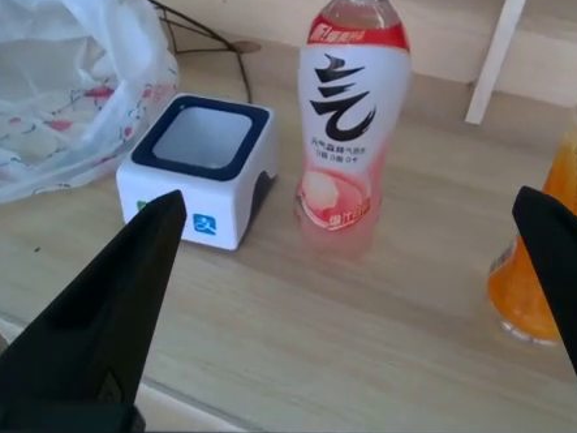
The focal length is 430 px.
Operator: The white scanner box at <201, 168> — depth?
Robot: Roughly 32.4 centimeters.
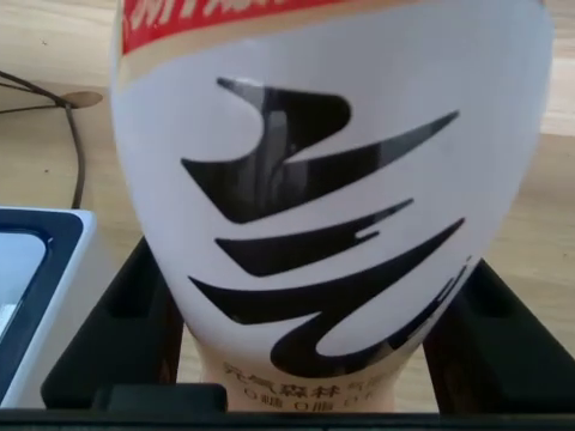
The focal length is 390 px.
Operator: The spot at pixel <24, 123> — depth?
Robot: Roughly 37.3 centimeters.
